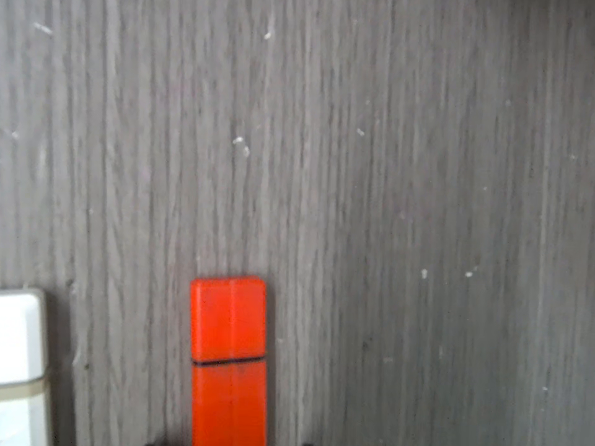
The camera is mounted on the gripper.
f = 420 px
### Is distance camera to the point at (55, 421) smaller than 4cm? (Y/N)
N

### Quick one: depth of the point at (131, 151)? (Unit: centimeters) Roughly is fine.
9cm

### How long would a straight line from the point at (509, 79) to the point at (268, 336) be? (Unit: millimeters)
93mm

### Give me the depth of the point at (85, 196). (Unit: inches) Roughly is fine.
3in

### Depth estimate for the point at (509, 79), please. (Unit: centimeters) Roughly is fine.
13cm

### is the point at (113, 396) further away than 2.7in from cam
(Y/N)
Y

